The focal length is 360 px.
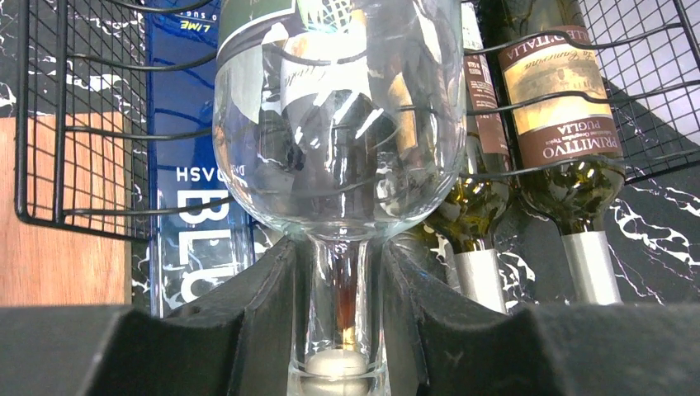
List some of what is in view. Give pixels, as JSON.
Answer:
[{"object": "clear glass wine bottle", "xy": [338, 124]}, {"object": "wires", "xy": [60, 124]}]

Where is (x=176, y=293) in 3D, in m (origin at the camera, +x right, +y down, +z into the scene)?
(-0.094, 0.052, 0.200)

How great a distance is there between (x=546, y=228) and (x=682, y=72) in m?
0.210

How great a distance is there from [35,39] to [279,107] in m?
0.330

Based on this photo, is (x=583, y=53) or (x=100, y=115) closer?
(x=583, y=53)

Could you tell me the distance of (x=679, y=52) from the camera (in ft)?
1.095

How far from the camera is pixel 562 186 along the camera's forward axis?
260mm

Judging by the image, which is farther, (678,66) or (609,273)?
(678,66)

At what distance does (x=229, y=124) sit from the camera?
11.0 centimetres

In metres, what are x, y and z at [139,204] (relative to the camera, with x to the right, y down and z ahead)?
(-0.161, 0.002, 0.281)

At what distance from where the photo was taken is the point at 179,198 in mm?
212

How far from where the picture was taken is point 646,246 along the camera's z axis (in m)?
0.332

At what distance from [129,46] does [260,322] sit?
0.328 meters

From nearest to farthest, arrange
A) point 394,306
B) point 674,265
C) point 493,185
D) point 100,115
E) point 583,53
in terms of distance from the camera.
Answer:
point 394,306 → point 493,185 → point 583,53 → point 100,115 → point 674,265

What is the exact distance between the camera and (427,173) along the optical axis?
0.356 feet

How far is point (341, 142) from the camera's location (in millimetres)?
97

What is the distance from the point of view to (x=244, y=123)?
105 mm

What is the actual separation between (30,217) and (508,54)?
0.321 metres
